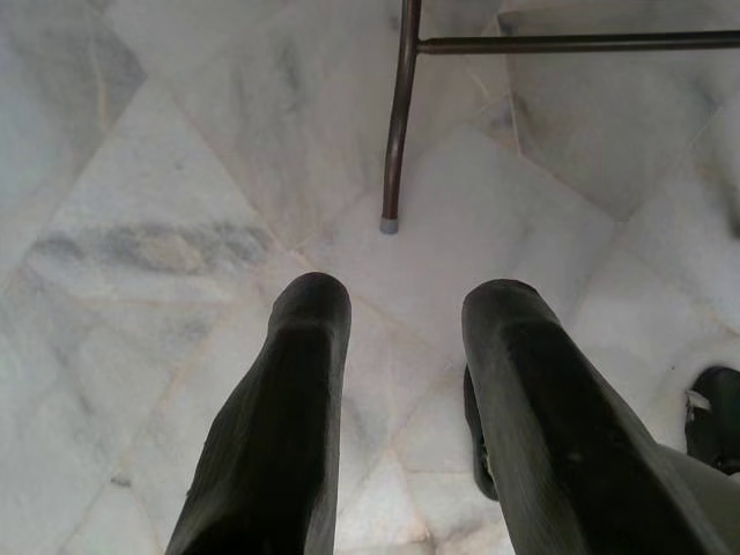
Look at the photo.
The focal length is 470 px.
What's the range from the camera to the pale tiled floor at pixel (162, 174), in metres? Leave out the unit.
0.695

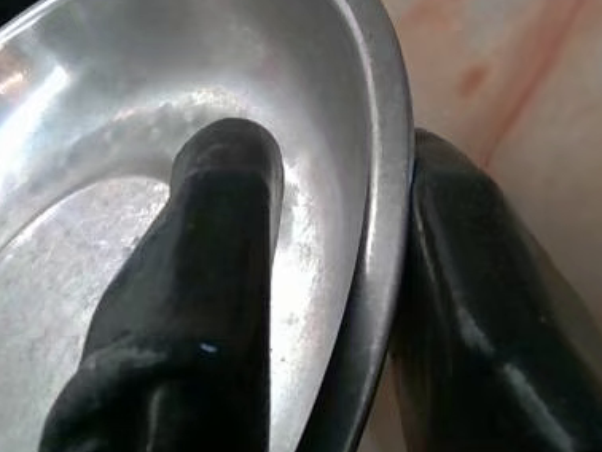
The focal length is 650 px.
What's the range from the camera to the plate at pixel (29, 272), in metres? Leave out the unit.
0.176

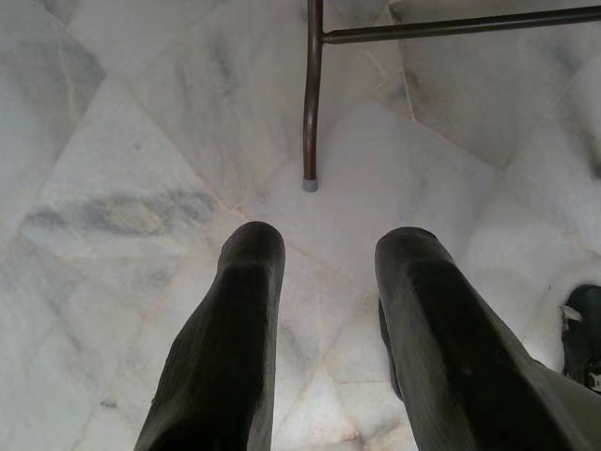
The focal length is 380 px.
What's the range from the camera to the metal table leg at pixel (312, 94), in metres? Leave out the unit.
0.541

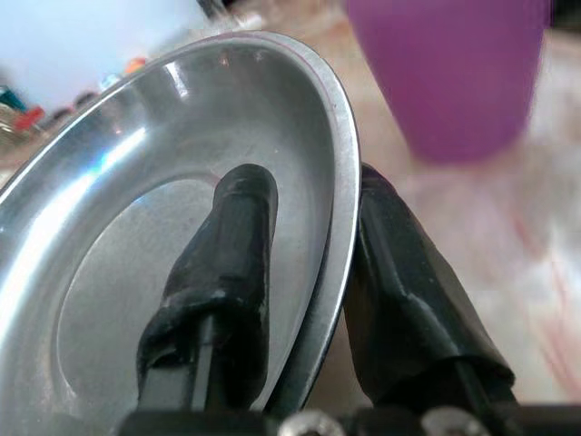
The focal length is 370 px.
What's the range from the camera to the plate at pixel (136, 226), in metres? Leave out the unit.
0.177

